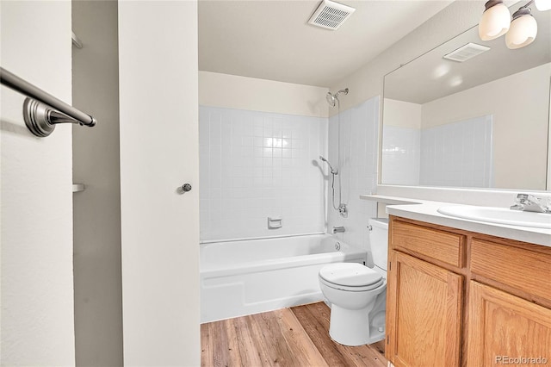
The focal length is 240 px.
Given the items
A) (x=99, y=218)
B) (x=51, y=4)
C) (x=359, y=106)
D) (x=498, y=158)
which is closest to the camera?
(x=51, y=4)

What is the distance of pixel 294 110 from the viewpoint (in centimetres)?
282

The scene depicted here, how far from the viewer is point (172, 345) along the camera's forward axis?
106 centimetres

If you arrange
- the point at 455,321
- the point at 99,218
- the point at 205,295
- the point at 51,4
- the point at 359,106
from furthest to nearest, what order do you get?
the point at 359,106 > the point at 205,295 > the point at 99,218 > the point at 455,321 > the point at 51,4

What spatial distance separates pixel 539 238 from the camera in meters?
0.64

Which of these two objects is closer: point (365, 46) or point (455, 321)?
point (455, 321)

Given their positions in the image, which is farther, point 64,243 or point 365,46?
point 365,46

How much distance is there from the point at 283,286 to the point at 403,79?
6.39 ft

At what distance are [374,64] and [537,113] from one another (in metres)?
1.35

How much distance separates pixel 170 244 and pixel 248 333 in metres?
1.03

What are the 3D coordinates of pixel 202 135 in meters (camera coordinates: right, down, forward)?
(-0.77, -0.51, 2.49)

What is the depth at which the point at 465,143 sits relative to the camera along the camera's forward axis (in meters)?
1.46

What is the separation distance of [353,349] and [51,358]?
1.60 meters

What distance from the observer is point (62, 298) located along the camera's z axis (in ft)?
1.48

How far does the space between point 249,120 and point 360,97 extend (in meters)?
1.20

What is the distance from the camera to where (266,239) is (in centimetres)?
269

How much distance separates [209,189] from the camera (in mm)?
2520

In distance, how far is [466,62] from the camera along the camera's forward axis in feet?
4.76

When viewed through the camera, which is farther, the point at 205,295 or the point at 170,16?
the point at 205,295

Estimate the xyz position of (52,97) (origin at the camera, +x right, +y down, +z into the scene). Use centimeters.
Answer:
(-31, -12, 33)

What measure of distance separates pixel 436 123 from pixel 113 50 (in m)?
1.93

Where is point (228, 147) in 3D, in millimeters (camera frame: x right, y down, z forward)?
(-516, -393, 2584)

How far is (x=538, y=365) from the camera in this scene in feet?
2.17
